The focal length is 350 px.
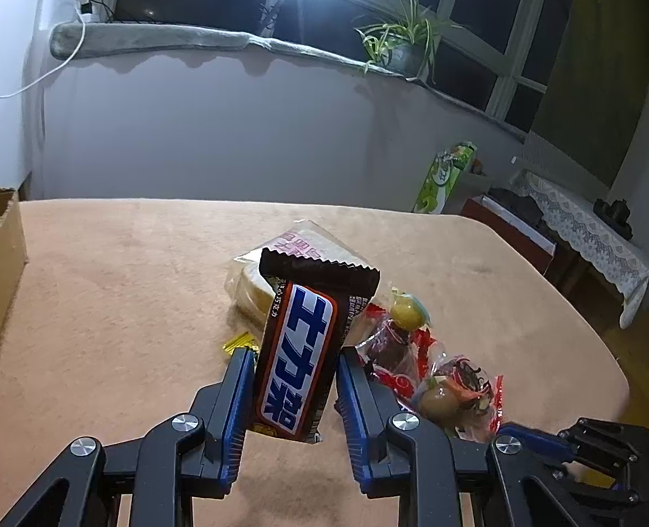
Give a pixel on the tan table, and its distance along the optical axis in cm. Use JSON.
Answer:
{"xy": [122, 333], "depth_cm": 19.6}

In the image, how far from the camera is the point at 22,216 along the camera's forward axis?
0.242m

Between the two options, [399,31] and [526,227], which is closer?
[399,31]

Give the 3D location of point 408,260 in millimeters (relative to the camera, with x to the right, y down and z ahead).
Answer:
(99, -4, 395)

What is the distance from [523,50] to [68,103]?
2441mm

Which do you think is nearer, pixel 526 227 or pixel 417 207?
pixel 526 227

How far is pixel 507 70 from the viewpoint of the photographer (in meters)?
1.793

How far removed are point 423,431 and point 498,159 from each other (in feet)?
4.346

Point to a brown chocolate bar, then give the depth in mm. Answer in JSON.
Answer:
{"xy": [301, 344], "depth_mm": 112}

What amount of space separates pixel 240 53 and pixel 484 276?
25.19 inches

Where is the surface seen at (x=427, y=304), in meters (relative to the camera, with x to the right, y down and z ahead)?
(0.104, 0.041, 0.333)

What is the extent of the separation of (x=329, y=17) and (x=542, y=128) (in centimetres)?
103.9

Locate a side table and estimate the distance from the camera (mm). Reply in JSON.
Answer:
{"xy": [581, 233], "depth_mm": 1030}

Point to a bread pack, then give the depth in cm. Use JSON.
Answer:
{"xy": [254, 292], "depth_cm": 23.1}

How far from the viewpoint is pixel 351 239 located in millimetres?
393

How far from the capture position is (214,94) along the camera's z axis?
655 millimetres

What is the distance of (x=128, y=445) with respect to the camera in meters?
0.068

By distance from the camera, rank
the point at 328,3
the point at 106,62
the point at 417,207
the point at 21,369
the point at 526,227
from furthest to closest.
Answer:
the point at 328,3 → the point at 417,207 → the point at 526,227 → the point at 106,62 → the point at 21,369

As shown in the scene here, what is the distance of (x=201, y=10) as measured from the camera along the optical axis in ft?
3.542

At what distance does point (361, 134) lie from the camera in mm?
877

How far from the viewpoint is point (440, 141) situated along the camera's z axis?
1002 millimetres
